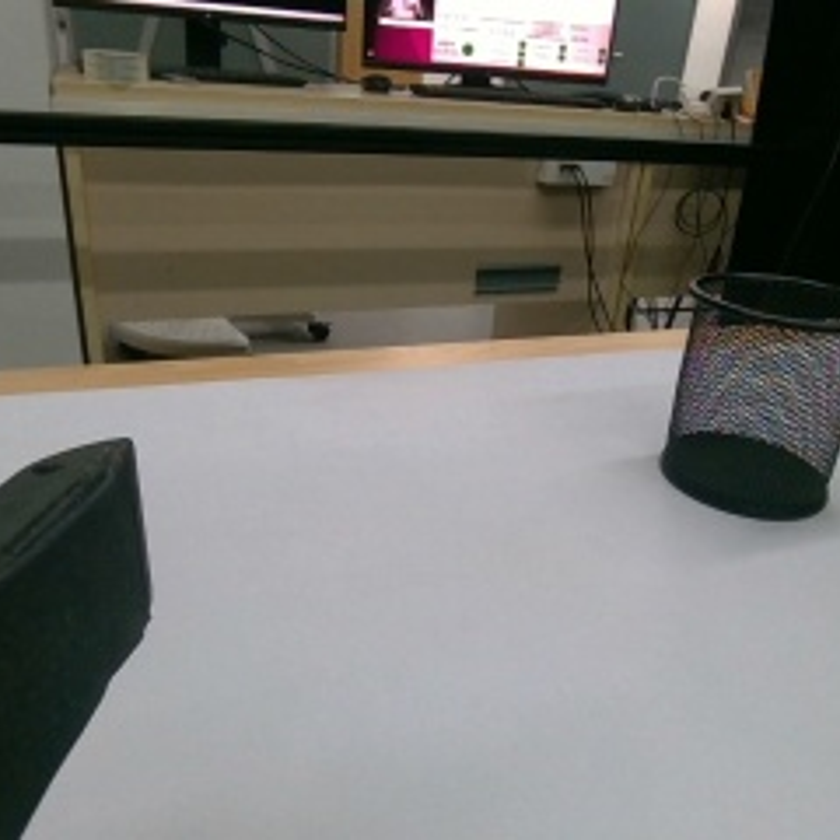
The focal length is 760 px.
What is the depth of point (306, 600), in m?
0.29
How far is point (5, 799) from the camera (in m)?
0.06
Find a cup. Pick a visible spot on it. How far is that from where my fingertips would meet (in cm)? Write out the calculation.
Where the fingertips would meet: at (485, 470), depth ≈ 11.4 cm
Cup: at (775, 397), depth ≈ 34.3 cm
Ahead = object depth - fingertip depth = 34.3 - 11.4 = 22.9 cm
Right of the fingertips ≈ 15.1 cm
Down from the fingertips ≈ -1.8 cm
Straight-line distance = sqrt(ahead^2 + right^2 + down^2) = sqrt(22.9^2 + 15.1^2 + (-1.8)^2) = 27.5 cm
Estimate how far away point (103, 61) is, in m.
1.24
